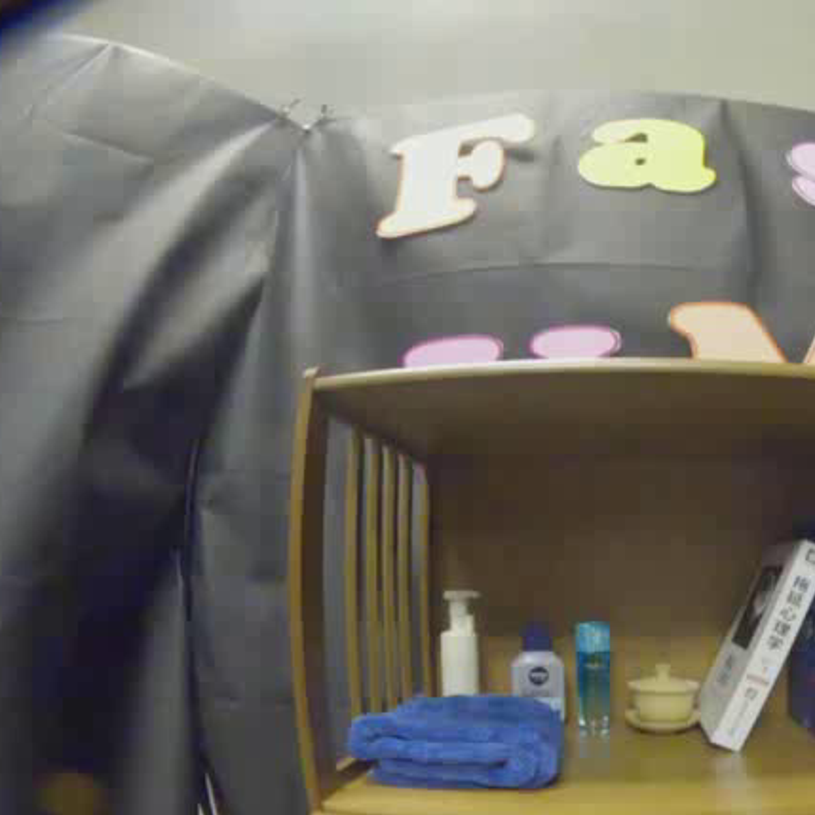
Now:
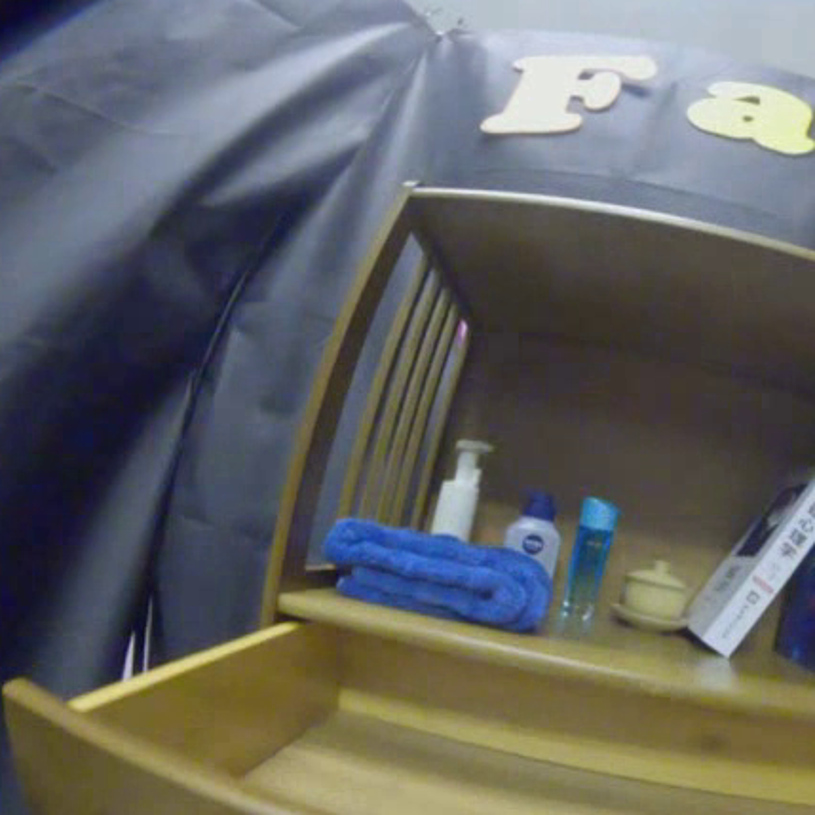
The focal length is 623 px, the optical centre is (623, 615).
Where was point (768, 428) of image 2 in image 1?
[737, 499]
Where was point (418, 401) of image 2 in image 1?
[395, 562]
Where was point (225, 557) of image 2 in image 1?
[262, 726]
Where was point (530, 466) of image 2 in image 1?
[518, 590]
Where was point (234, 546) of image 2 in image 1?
[268, 714]
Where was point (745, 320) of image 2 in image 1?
[681, 421]
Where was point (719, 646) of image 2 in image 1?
[729, 743]
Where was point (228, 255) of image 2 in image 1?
[173, 432]
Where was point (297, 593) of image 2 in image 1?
[336, 793]
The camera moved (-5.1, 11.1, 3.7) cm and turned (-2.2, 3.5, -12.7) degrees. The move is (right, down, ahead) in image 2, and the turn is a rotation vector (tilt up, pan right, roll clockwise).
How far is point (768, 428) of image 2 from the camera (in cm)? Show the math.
Same point in image 1: (737, 499)
Lens distortion: too large to triangulate
Depth by eye ~ 75.9 cm
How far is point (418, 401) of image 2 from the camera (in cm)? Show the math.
Same point in image 1: (395, 562)
Lens distortion: too large to triangulate
Depth by eye ~ 58.3 cm
